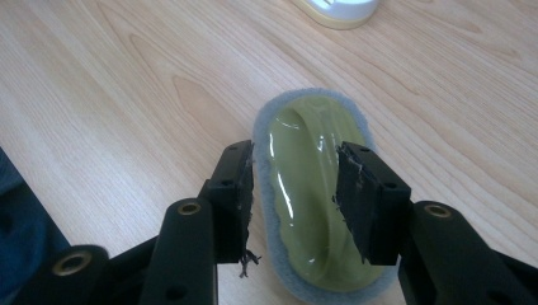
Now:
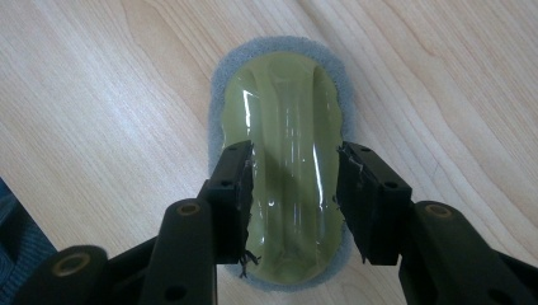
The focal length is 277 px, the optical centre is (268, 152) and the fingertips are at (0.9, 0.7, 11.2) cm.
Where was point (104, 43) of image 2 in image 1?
[160, 113]
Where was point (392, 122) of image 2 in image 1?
[402, 146]
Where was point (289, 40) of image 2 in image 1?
[310, 90]
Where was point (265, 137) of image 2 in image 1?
[303, 162]
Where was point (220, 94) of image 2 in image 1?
[263, 134]
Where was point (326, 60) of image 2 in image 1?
[341, 100]
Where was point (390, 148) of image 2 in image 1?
[406, 166]
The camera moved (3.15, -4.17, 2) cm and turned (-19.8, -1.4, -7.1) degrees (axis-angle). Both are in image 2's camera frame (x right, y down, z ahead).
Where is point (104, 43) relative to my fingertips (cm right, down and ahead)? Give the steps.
Same point in image 1: (160, 113)
Lens distortion: small
With the camera's turn undone = (160, 113) rotated by (19.8, 1.4, 7.1) degrees = (167, -8)
Disparity in x = 167 - 104 = 63 px
Pixels from centre = 167 - 268 = -101 px
Depth = (focal length * move right - pixels from centre * move ahead) / disparity = (277 * 3.15 - (-101) * 2) / 63 = (872.55 - (-202)) / 63 = 1074.55 / 63 = 17.1 cm
Right of the camera = (x - centre x) * depth / focal length = (104 - 268) * 17.1 / 277 = -10.1 cm
Down from the camera = (y - centre y) * depth / focal length = (43 - 152) * 17.1 / 277 = -6.7 cm
Offset = (right, down, depth) - fingertips = (-10.1, -6.7, 17.1) - (0.9, 0.7, 11.2) = (-11.0, -7.4, 5.9) cm
Is that point where the fingertips would close? no
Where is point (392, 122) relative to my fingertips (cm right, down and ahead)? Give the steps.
Same point in image 1: (402, 146)
Lens distortion: small
With the camera's turn undone = (402, 146) rotated by (19.8, 1.4, 7.1) degrees = (425, 64)
Disparity in y = 64 - 122 = -58 px
Pixels from centre = 64 - 152 = -88 px
Depth = (focal length * move down - pixels from centre * move ahead) / disparity = (277 * (-4.17) - (-88) * 2) / (-58) = (-1155.09 - (-176)) / (-58) = -979.09 / (-58) = 16.9 cm
Right of the camera = (x - centre x) * depth / focal length = (392 - 268) * 16.9 / 277 = 7.6 cm
Down from the camera = (y - centre y) * depth / focal length = (122 - 152) * 16.9 / 277 = -1.8 cm
Offset = (right, down, depth) - fingertips = (7.6, -1.8, 16.9) - (0.9, 0.7, 11.2) = (6.7, -2.5, 5.7) cm
Is that point where the fingertips would close? no
